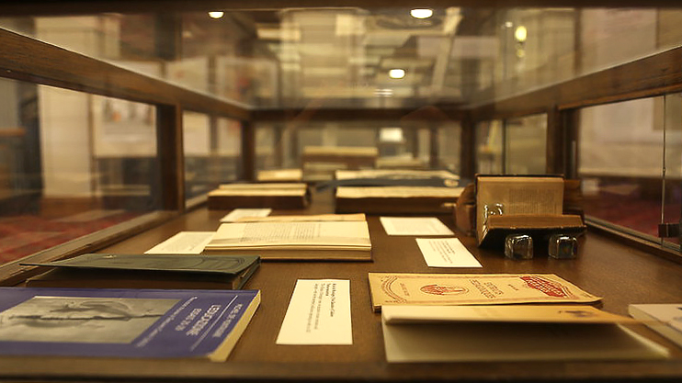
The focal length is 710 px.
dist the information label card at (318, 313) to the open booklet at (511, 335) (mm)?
Roughly 162 mm in a straight line.

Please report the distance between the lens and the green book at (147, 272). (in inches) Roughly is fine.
Maybe 25 in.

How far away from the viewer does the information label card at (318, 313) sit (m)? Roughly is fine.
0.59 m or so.

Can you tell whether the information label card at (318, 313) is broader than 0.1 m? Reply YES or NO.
NO

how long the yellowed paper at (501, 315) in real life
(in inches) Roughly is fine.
I'd guess 7 in.

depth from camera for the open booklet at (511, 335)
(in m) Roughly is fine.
Somewhere near 0.51 m.

